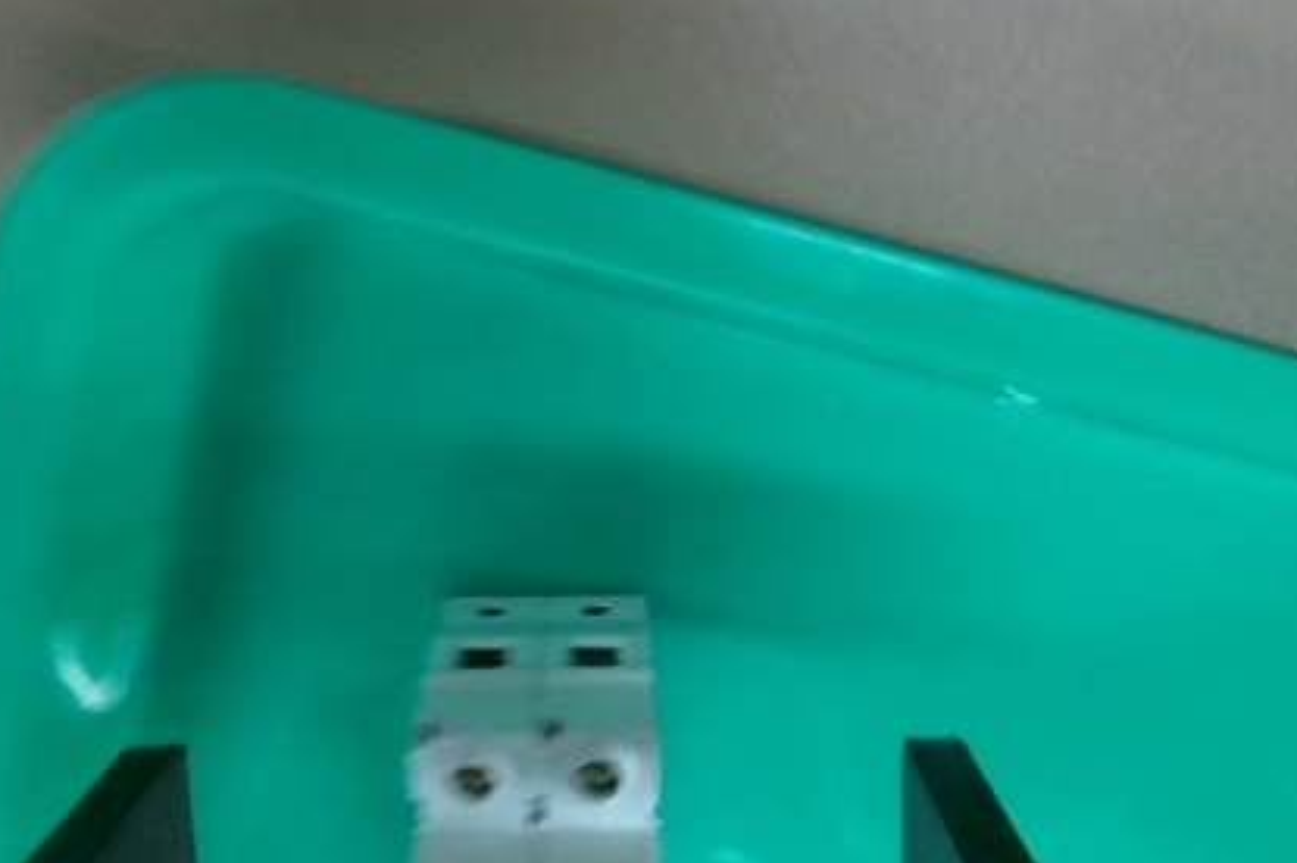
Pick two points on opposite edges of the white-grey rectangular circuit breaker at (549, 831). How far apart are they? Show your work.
True span ≈ 3.3 cm
Edges: (417, 831), (657, 831)
Apparent span = 657 − 417 = 240 px
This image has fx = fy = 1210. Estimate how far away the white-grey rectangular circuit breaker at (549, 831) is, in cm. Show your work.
Depth = focal length × true span / apparent span = 1210 × 3.3 / 240 = 16.6 cm
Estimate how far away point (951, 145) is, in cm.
18.5
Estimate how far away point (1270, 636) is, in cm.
21.2
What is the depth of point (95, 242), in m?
0.162
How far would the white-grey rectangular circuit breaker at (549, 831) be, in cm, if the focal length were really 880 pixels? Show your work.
Depth = focal length × true span / apparent span = 880 × 3.3 / 240 = 12.1 cm
